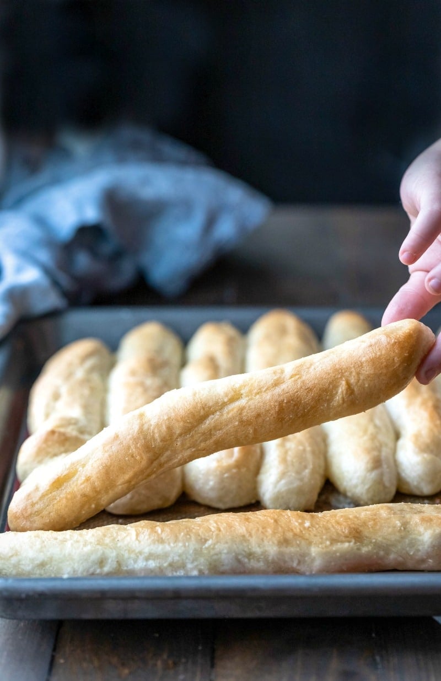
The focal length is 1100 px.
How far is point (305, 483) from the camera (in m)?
0.491
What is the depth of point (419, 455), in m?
0.499
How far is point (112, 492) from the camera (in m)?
0.457
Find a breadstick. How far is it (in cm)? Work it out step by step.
Position in the image: (219, 422)
Endpoints: (8, 513), (434, 336)
Size in pixels = √((434 - 8)² + (513 - 336)²) = 461 px
Physical size ≈ 19.0 cm
Depth = focal length × physical size / size in pixels = 1100 × 19.0 / 461 = 45.3 cm
